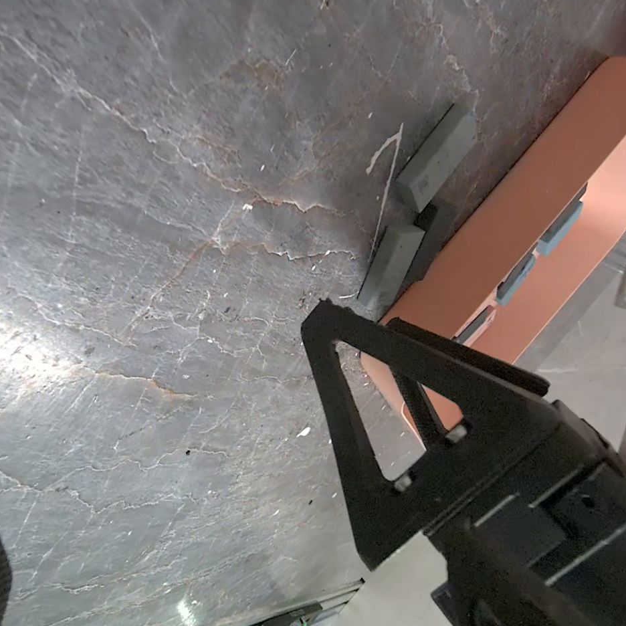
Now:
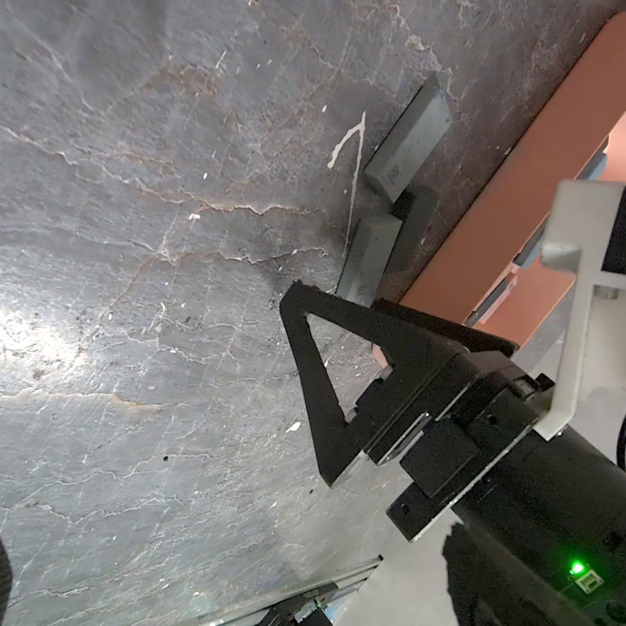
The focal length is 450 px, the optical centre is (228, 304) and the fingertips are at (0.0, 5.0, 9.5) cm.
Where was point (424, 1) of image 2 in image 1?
[463, 24]
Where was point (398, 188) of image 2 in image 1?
[425, 200]
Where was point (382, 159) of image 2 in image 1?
[415, 170]
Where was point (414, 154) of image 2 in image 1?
[442, 167]
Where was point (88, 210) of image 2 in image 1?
[158, 189]
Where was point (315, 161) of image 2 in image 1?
[356, 165]
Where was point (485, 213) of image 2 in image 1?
[482, 230]
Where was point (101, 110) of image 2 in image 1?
[184, 92]
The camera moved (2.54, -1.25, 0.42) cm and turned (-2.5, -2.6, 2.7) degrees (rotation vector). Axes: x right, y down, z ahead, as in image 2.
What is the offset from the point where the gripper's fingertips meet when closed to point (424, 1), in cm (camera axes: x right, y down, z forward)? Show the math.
Same point in image 1: (463, 24)
Lens distortion: small
Without the rotation = (463, 24) rotated by (2.5, 2.6, -2.7) degrees = (482, -24)
Disparity in x = 482 - 424 = 58 px
Pixels from centre = 482 - 228 = 254 px
Depth = (focal length · move right - pixels from centre · move ahead) / disparity = (450 · 2.54 - 254 · 0.42) / 58 = (1143 - 106.68) / 58 = 1036.32 / 58 = 17.9 cm
Right of the camera ≈ 7.7 cm
Down from the camera ≈ -11.3 cm
Offset = (right, down, depth) - fingertips = (7.7, -11.3, 17.9) - (0.0, 5.0, 9.5) = (7.7, -16.3, 8.4) cm
Between the fingers? no
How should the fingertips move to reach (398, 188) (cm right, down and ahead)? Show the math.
Same point in image 1: (425, 200)
Lens distortion: small
Without the rotation = (425, 200) rotated by (2.5, 2.6, -2.7) degrees = (447, 167)
Disparity in x = 447 - 398 = 49 px
Pixels from centre = 447 - 228 = 219 px
Depth = (focal length · move right - pixels from centre · move ahead) / disparity = (450 · 2.54 - 219 · 0.42) / 49 = (1143 - 91.98) / 49 = 1051.02 / 49 = 21.4 cm
Right of the camera ≈ 8.1 cm
Down from the camera ≈ -5.1 cm
Offset = (right, down, depth) - fingertips = (8.1, -5.1, 21.4) - (0.0, 5.0, 9.5) = (8.1, -10.1, 11.9) cm
Between the fingers? no
